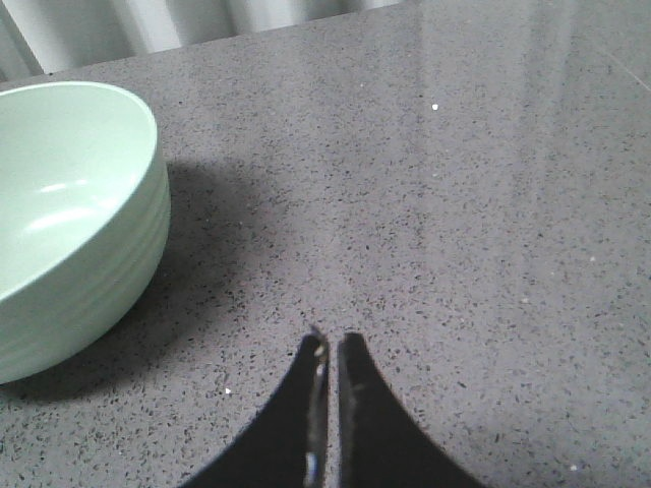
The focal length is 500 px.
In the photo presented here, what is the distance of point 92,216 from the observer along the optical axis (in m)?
0.35

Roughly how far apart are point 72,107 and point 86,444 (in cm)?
20.2

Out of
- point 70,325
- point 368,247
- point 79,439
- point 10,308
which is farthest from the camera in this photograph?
point 368,247

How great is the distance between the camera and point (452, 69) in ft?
1.46

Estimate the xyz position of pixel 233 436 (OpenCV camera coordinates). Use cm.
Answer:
(-4.6, 9.7, 23.8)

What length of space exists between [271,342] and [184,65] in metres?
0.37

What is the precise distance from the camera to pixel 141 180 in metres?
0.23

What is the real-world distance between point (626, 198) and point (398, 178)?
142 millimetres

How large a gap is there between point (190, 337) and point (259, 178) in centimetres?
14.0

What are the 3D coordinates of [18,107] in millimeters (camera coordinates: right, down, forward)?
(-198, -81, 321)

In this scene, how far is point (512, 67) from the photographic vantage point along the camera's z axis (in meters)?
0.43

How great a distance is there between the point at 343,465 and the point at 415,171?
0.29 metres

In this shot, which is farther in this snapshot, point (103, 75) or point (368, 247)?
point (103, 75)

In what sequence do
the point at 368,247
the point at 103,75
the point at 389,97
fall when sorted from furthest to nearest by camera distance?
the point at 103,75
the point at 389,97
the point at 368,247

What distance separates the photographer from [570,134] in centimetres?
35.9

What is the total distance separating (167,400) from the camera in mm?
256

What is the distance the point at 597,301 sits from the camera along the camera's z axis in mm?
262

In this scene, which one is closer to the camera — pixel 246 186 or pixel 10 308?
pixel 10 308

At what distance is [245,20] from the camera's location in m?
0.58

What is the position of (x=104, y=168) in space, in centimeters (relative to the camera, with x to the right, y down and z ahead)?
(-15.2, -4.4, 33.9)

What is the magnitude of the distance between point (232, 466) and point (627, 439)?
20.9cm

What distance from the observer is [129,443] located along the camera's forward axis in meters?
0.24

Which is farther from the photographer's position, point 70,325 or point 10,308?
point 70,325
